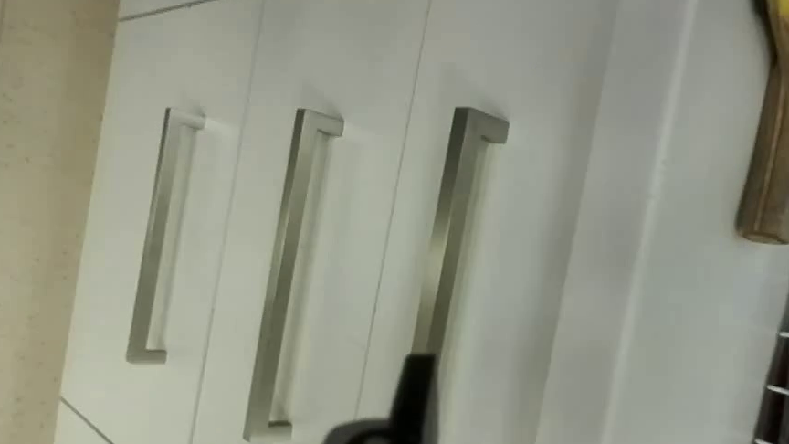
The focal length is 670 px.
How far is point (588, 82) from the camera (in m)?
0.35
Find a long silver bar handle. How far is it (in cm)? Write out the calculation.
Location: (316, 123)
Edges: (265, 435), (321, 113)
Size in the image = √((321 - 265)² + (435 - 113)²) = 327 px
Actual size ≈ 24.0 cm
Distance from the camera = focal length · actual size / size in the image = 670 · 24.0 / 327 = 49.2 cm
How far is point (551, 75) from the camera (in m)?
0.36
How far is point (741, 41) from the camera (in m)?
0.32
